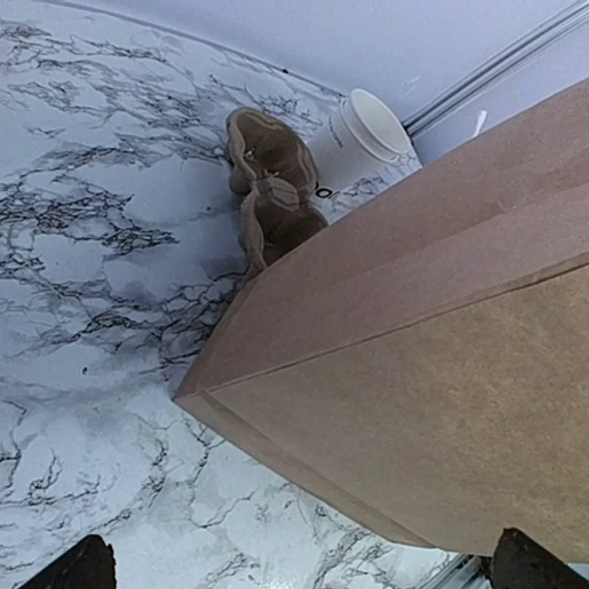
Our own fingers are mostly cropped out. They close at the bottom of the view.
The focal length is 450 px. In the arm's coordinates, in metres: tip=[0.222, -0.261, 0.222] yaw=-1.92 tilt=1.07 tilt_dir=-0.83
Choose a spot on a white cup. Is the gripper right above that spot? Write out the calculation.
White cup: pixel (362, 136)
Where the gripper would land: (83, 534)
Offset right in the picture: about 0.170 m
Offset up in the picture: about 0.366 m
Picture right, in the arm's axes = (cos(yaw), sin(yaw)) = (cos(-1.92), sin(-1.92)) = (-0.342, -0.940)
Picture up, in the arm's axes = (-sin(yaw), cos(yaw)) = (0.940, -0.342)
Move = offset right * picture right + offset up * picture up = 0.170 * (-0.342, -0.940) + 0.366 * (0.940, -0.342) = (0.286, -0.285) m
New position = tip + move = (0.222, -0.261) + (0.286, -0.285) = (0.508, -0.546) m
Distance to move = sqrt(0.286^2 + (-0.285)^2) = 0.404 m
Lined up (within 0.02 m)? 0.404 >= 0.02, so no
